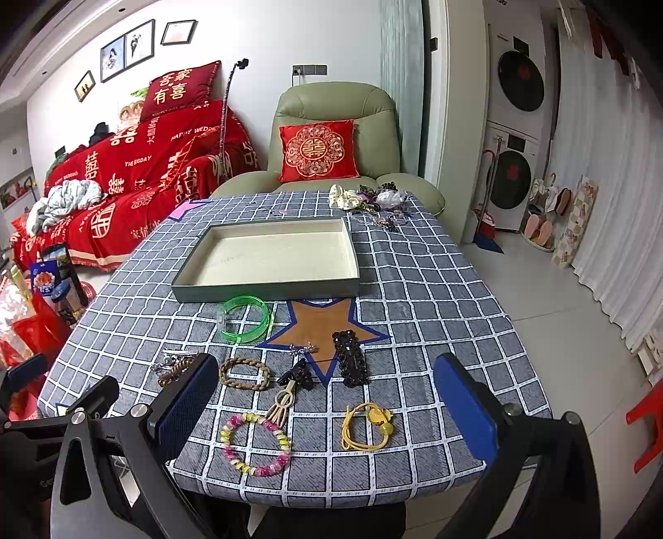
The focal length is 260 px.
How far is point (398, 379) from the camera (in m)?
0.265
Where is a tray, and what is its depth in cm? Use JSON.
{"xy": [284, 259], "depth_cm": 44.8}
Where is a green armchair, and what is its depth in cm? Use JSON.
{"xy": [316, 102], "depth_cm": 124.4}
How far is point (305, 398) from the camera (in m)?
0.249
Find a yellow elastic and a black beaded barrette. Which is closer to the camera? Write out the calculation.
Yellow elastic: pixel (378, 416), depth ≈ 22.7 cm
Black beaded barrette: pixel (348, 350), depth ≈ 29.4 cm
Depths: 22.7 < 29.4
Answer: yellow elastic
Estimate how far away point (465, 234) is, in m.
1.565
